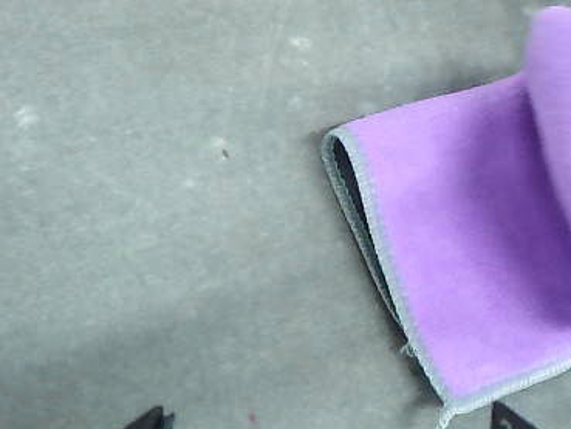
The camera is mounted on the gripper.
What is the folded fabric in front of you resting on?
The folded fabric is resting on a grey surface.
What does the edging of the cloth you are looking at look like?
The cloth has a grey stitched border along its edges, with a few loose threads.
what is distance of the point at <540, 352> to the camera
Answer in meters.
0.286 meters
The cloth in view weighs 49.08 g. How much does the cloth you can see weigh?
49.08 g
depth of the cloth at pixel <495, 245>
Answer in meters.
0.299 meters
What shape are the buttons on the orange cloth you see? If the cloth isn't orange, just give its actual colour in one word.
Purple
